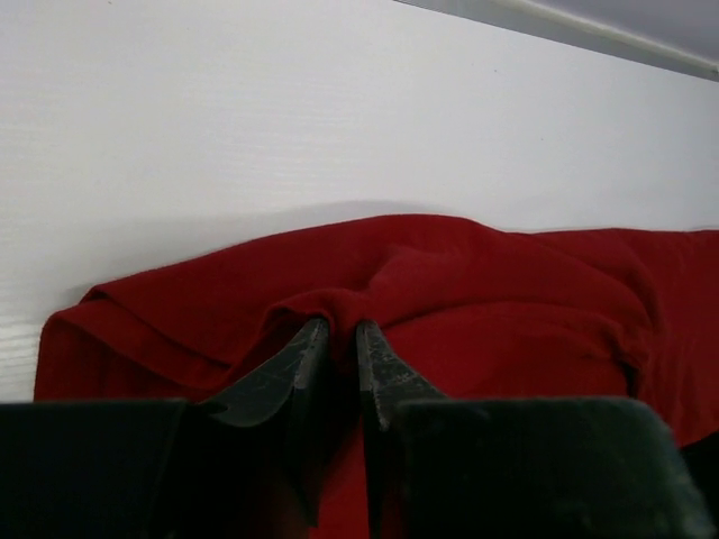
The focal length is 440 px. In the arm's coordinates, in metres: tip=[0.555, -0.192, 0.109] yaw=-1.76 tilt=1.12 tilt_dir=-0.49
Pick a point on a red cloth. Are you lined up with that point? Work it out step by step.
Red cloth: pixel (495, 313)
Where the gripper would land if lowered straight down: (264, 330)
Error right in the image: about 0.150 m
Error up in the image: about 0.010 m
Image right, in the arm's axes = (cos(yaw), sin(yaw)) = (cos(-1.76), sin(-1.76)) = (-0.188, -0.982)
Image up, in the arm's axes = (-sin(yaw), cos(yaw)) = (0.982, -0.188)
Move = error right * image right + error up * image up = 0.150 * (-0.188, -0.982) + 0.010 * (0.982, -0.188) = (-0.018, -0.149) m
Target = tip + move = (0.555, -0.192) + (-0.018, -0.149) = (0.537, -0.341) m
Distance to move = sqrt((-0.018)^2 + (-0.149)^2) = 0.150 m
Lined up (within 0.02 m)? 0.150 >= 0.02, so no
